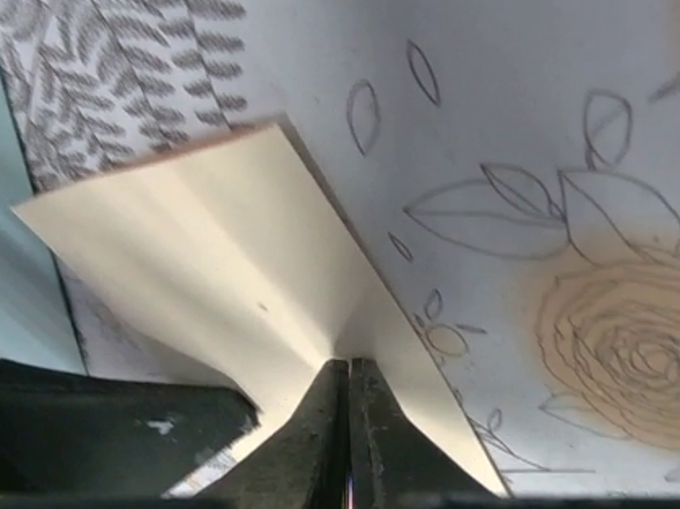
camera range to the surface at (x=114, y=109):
13.5 centimeters
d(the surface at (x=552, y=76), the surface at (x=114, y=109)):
8.5 centimeters
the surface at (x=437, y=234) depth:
11.1 centimeters
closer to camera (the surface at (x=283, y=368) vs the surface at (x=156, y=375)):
the surface at (x=283, y=368)
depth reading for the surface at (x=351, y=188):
11.5 centimeters
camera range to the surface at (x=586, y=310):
10.5 centimeters
